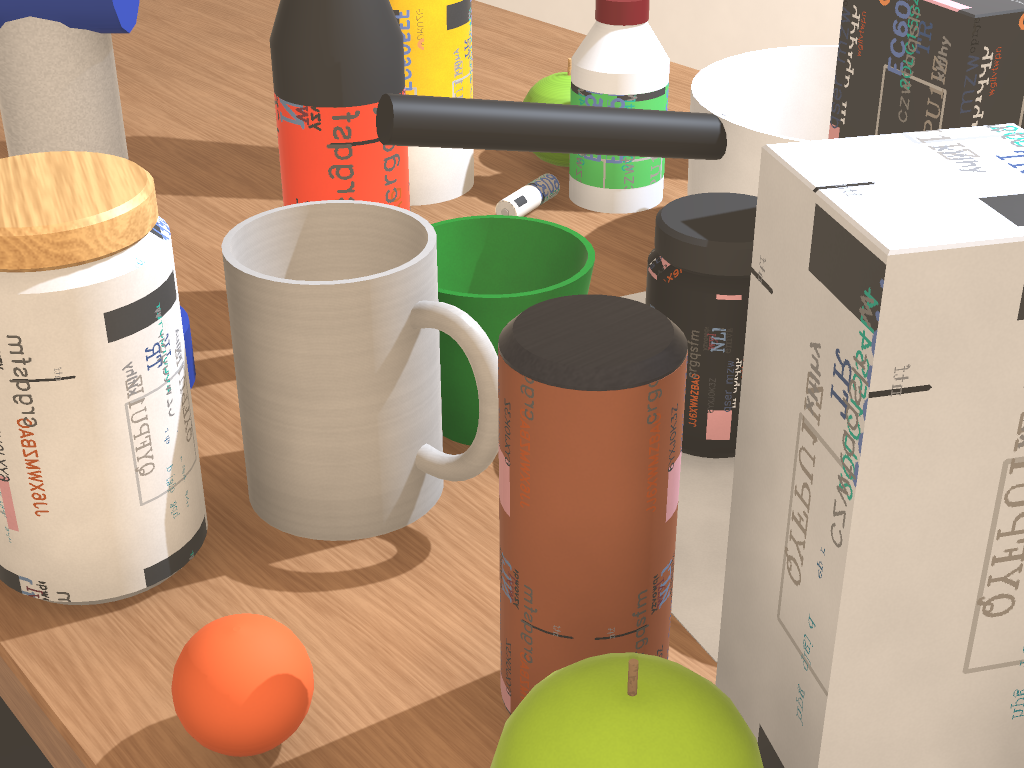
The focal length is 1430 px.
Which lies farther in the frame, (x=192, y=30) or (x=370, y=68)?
(x=192, y=30)

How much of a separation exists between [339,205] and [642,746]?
0.276 metres

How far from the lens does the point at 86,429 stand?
467 millimetres

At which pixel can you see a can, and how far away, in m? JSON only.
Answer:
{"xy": [586, 483], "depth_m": 0.392}

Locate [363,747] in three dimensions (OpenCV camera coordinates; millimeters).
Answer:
(-46, 113, 444)

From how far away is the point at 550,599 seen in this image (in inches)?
16.30

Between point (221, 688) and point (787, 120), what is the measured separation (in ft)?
1.670

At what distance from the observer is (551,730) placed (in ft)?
1.183

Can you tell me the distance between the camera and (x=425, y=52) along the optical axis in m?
0.793

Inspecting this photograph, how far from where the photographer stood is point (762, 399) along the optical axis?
1.247 ft

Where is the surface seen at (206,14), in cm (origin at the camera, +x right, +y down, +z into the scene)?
(-26.0, -31.4, 121.5)

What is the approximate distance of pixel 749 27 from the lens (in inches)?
48.92

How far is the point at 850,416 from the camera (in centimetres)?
32.8

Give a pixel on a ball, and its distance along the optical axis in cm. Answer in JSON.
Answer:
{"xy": [242, 684], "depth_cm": 41.7}

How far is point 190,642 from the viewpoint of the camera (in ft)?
1.412

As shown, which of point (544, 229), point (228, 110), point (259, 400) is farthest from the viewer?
point (228, 110)

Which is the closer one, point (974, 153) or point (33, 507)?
point (974, 153)

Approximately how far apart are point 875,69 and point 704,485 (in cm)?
17.3

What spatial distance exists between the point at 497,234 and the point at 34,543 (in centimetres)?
23.9
